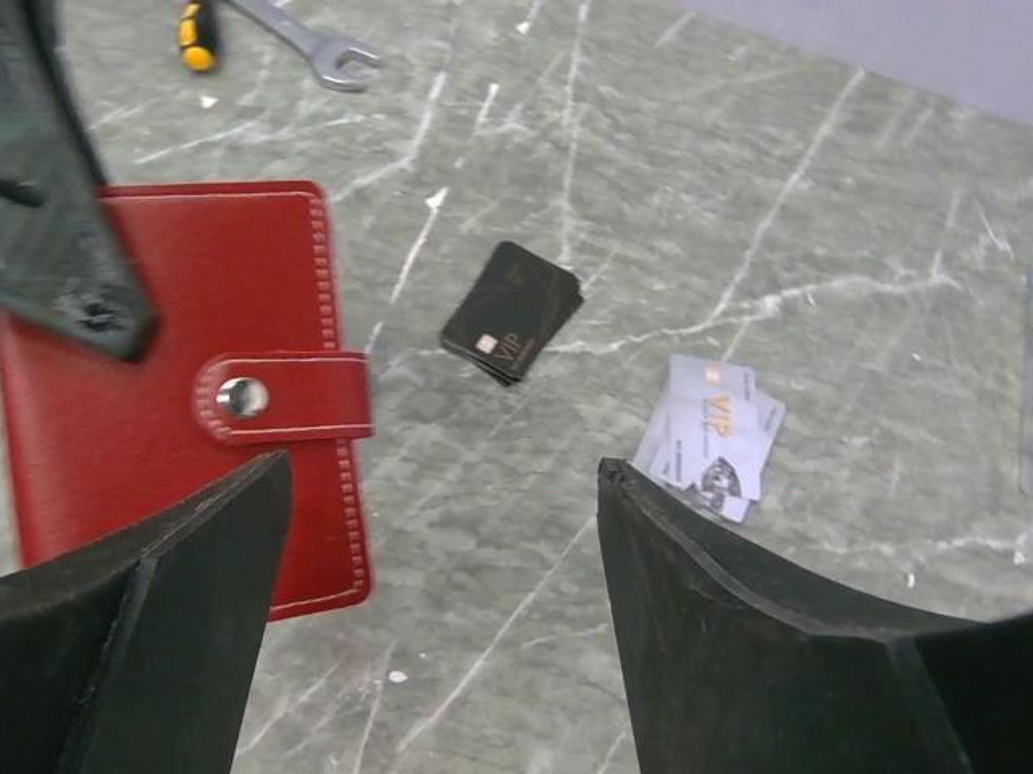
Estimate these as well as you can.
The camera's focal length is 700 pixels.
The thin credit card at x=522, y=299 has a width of 5.8cm.
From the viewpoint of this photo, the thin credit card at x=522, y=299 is 43.9cm away.
